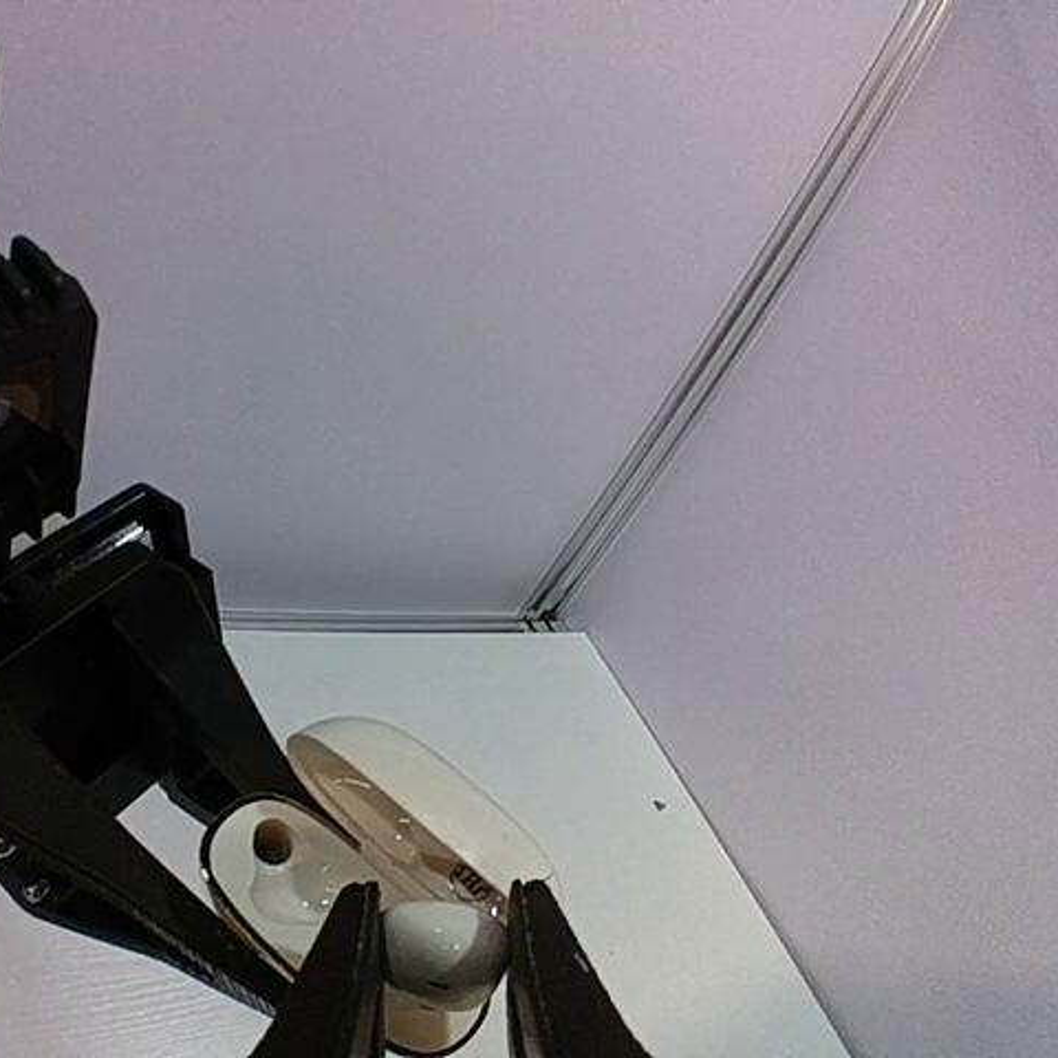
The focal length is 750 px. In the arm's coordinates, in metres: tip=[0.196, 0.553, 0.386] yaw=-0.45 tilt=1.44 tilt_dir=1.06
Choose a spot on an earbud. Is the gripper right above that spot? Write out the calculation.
Earbud: at (446, 948)
Going straight down, the gripper lands at: (441, 914)
Error right in the picture ≈ -0.003 m
Error up in the picture ≈ -0.009 m
Picture right, in the arm's axes = (cos(yaw), sin(yaw)) = (cos(-0.45), sin(-0.45)) = (0.900, -0.435)
Picture up, in the arm's axes = (-sin(yaw), cos(yaw)) = (0.435, 0.900)
Move = error right × picture right + error up × picture up = -0.003 × (0.900, -0.435) + (-0.009) × (0.435, 0.900) = (-0.007, -0.007) m
Target = tip + move = (0.196, 0.553) + (-0.007, -0.007) = (0.189, 0.546) m
Distance to move = √((-0.007)² + (-0.007)²) = 0.010 m
Lined up (within 0.02 m)? 0.010 < 0.02, so yes
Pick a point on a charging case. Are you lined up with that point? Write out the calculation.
Charging case: at (422, 836)
Going straight down, the gripper lands at: (441, 914)
Error right in the picture ≈ -0.001 m
Error up in the picture ≈ 0.016 m
Picture right, in the arm's axes = (cos(yaw), sin(yaw)) = (cos(-0.45), sin(-0.45)) = (0.900, -0.435)
Picture up, in the arm's axes = (-sin(yaw), cos(yaw)) = (0.435, 0.900)
Move = error right × picture right + error up × picture up = -0.001 × (0.900, -0.435) + 0.016 × (0.435, 0.900) = (0.006, 0.015) m
Target = tip + move = (0.196, 0.553) + (0.006, 0.015) = (0.202, 0.568) m
Distance to move = √(0.006² + 0.015²) = 0.016 m
Lined up (within 0.02 m)? 0.016 < 0.02, so yes
